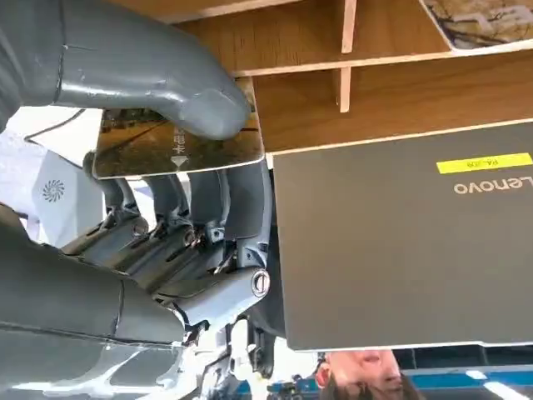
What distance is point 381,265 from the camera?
0.277m

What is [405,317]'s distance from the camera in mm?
255

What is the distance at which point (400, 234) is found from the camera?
28.7 centimetres

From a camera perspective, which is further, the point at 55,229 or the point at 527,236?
the point at 55,229

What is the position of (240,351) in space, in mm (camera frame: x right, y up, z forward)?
(-131, -769, 1816)

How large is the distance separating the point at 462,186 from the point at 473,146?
1.70 inches

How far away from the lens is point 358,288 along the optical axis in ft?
0.884

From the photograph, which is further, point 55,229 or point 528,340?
point 55,229

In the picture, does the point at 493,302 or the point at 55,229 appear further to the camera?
the point at 55,229

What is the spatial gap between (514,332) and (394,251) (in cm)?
8.7

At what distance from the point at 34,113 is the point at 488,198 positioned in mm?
427

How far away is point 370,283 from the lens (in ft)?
0.887

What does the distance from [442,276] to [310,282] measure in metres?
0.093

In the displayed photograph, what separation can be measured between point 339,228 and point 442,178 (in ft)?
0.316

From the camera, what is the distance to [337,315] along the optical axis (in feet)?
0.856

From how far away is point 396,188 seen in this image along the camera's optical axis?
309 mm

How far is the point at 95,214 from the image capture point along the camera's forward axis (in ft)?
4.476

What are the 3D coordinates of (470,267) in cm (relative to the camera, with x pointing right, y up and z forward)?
(14.6, -4.9, 26.8)

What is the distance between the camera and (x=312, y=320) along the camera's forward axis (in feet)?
0.856

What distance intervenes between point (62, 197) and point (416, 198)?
1.325m

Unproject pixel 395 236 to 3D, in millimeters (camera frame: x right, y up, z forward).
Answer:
(99, -29, 287)
